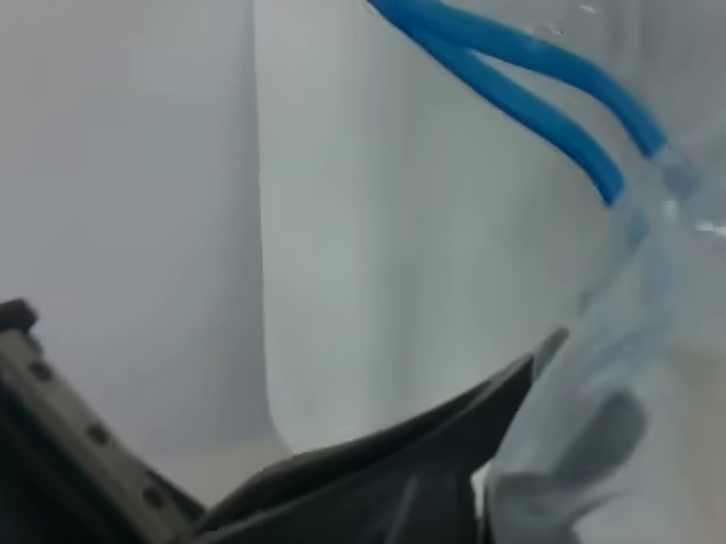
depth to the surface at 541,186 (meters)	0.47
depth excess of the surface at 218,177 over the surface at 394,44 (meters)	0.28
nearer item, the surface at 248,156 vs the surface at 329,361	surface at 329,361
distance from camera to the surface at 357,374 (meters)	0.70
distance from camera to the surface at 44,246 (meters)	0.85
